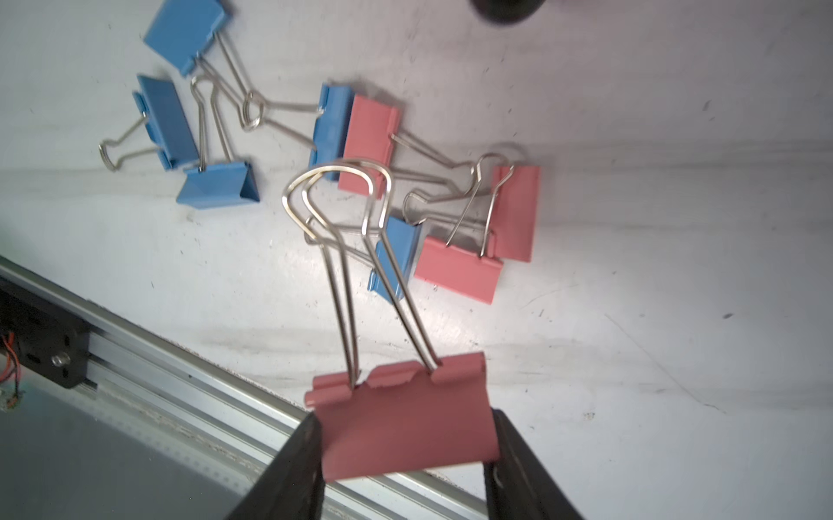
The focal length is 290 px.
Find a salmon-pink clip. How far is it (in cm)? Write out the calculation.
Location: (513, 213)
Opposite edges: (493, 209), (536, 214)
Span in the image = sqrt((536 - 493)^2 + (214 - 209)^2) = 43 px
Actual span ≈ 2.2 cm
Depth = focal length * actual span / span in the image = 290 * 2.2 / 43 = 14.8 cm
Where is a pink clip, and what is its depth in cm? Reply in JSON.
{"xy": [374, 118], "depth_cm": 15.8}
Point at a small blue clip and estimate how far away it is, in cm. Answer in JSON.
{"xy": [186, 24], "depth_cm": 16.9}
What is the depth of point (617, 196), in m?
0.159
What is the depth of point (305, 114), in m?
0.177
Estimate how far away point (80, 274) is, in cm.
23.8
